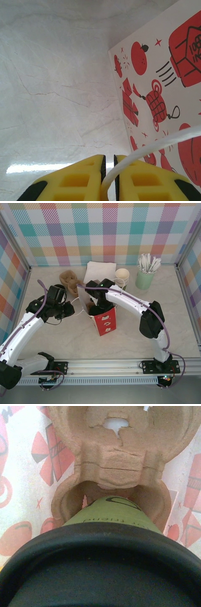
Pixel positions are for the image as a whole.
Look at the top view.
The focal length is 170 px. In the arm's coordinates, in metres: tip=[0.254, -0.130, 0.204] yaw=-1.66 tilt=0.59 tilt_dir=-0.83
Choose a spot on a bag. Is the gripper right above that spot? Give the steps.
Bag: at (178, 83)
Where the gripper would land: (60, 120)
Offset right in the picture ≈ 0.065 m
Offset up in the picture ≈ 0.047 m
Picture right, in the arm's axes = (cos(yaw), sin(yaw)) = (cos(-1.66), sin(-1.66)) = (-0.089, -0.996)
Picture up, in the arm's axes = (-sin(yaw), cos(yaw)) = (0.996, -0.089)
Move = offset right × picture right + offset up × picture up = 0.065 × (-0.089, -0.996) + 0.047 × (0.996, -0.089) = (0.041, -0.069) m
Target = tip + move = (0.254, -0.130) + (0.041, -0.069) = (0.295, -0.199) m
Length of the move = √(0.041² + (-0.069)²) = 0.080 m
Lined up (within 0.02 m)? 0.080 ≥ 0.02, so no
